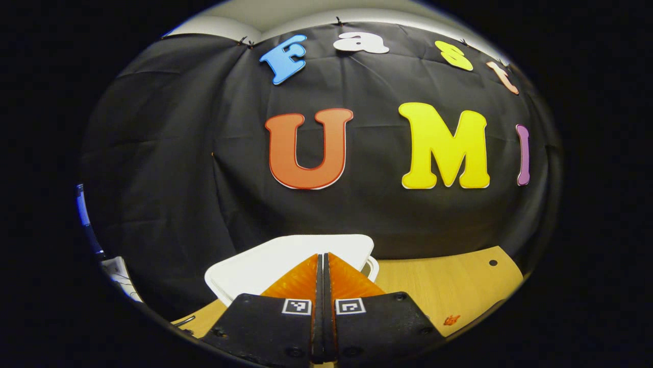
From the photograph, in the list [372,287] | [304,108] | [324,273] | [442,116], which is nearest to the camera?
[372,287]

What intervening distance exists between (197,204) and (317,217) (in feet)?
1.641

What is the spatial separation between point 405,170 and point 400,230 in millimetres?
209

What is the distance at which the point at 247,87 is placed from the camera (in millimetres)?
574

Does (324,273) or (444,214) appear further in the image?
(444,214)

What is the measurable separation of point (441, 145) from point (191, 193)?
926 millimetres

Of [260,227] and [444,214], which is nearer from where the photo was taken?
[444,214]

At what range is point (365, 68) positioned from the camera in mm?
456

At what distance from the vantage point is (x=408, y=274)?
18.87 inches

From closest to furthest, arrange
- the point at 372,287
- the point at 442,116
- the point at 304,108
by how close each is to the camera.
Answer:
the point at 372,287 → the point at 442,116 → the point at 304,108

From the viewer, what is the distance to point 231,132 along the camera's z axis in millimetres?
569

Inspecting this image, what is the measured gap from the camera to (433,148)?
1.341ft

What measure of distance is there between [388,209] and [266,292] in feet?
1.477

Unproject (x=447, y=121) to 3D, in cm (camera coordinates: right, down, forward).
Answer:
(41.0, -25.7, 38.8)

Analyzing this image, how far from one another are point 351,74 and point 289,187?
0.542 metres

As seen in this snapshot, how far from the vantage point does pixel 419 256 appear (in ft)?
1.515

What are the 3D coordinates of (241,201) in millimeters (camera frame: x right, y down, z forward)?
(-337, 58, 594)

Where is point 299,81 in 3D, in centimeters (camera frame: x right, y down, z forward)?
(-10.5, -50.0, 52.9)

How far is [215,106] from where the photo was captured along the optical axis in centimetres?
54.8

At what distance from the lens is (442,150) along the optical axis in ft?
1.314

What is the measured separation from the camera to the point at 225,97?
57.2 cm

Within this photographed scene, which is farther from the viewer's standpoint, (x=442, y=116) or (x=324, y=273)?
(x=442, y=116)

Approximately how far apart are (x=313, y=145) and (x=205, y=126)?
20.46 inches
